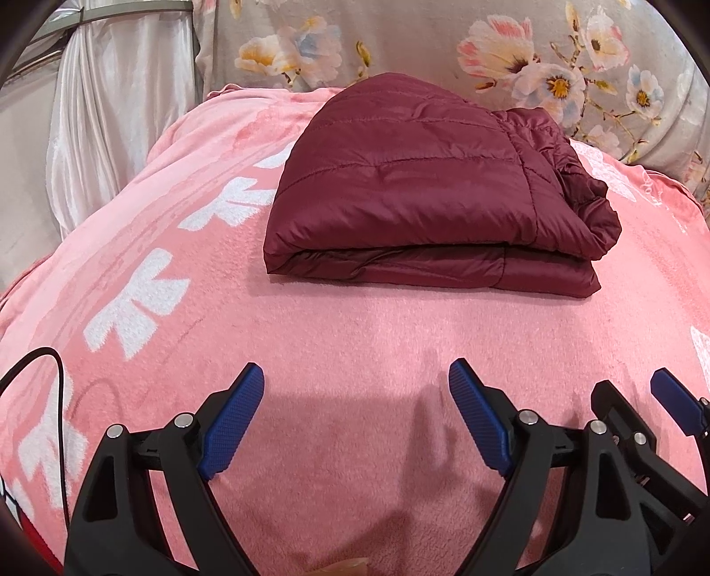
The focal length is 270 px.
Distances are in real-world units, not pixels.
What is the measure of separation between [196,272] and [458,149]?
0.691 feet

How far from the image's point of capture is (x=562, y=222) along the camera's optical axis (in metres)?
0.127

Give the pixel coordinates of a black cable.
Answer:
(61, 425)

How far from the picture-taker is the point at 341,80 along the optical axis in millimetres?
545

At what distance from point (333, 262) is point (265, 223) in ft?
0.344

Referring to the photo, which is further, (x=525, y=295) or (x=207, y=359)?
(x=525, y=295)

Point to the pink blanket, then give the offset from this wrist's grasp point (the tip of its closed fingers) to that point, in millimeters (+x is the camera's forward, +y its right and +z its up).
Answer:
(355, 337), offset (18, 1, 8)

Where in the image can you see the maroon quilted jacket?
(417, 195)

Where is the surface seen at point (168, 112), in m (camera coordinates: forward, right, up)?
(0.442, -0.452, 0.425)

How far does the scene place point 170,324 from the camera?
0.507ft

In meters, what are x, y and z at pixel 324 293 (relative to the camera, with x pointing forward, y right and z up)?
(0.171, -0.019, -0.004)

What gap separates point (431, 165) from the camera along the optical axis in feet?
0.481

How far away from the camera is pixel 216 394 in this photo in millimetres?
84

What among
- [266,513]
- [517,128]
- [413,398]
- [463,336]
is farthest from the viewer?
[517,128]

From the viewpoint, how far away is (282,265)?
16.6 centimetres

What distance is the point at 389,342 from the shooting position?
0.145 metres

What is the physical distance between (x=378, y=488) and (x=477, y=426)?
5.0cm

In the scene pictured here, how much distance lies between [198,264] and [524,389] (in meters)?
0.243

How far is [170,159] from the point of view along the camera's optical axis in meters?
0.391

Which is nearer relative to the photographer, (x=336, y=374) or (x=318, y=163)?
(x=336, y=374)
